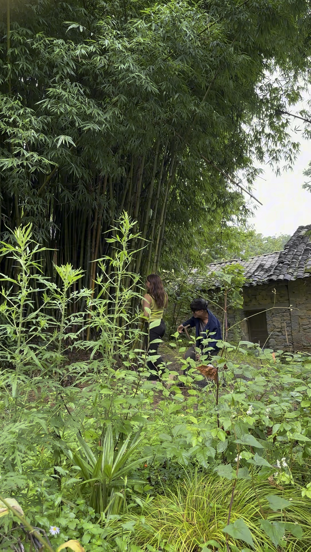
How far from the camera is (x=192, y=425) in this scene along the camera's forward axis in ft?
4.70

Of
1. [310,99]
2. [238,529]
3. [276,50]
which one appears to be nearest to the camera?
[238,529]

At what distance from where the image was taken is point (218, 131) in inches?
208

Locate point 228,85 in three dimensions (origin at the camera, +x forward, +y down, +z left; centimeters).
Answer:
(446, -230, -88)

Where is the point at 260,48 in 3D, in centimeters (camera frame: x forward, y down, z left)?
(463, -285, -131)

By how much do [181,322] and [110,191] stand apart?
242 inches

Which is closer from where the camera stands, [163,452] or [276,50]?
[163,452]

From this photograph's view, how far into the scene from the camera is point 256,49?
4586 mm

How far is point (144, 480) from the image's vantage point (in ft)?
5.02

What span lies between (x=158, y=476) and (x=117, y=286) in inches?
33.3

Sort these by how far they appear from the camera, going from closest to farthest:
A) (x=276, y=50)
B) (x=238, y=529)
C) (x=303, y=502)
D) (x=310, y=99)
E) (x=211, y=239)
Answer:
(x=238, y=529), (x=303, y=502), (x=276, y=50), (x=310, y=99), (x=211, y=239)

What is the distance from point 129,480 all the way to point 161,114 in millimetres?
3810

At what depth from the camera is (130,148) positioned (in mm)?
4422

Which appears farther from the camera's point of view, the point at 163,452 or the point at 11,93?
the point at 11,93

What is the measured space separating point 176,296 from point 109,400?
28.6 ft

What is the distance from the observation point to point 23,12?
402 centimetres

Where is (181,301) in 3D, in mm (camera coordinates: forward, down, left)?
(10133, 704, -704)

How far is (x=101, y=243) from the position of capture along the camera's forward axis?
5254 mm

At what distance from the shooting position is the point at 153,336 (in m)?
3.97

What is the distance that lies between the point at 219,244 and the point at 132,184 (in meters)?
6.03

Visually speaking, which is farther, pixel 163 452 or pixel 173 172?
pixel 173 172

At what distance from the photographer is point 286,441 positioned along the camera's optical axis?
159 cm

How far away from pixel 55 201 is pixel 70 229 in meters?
0.43
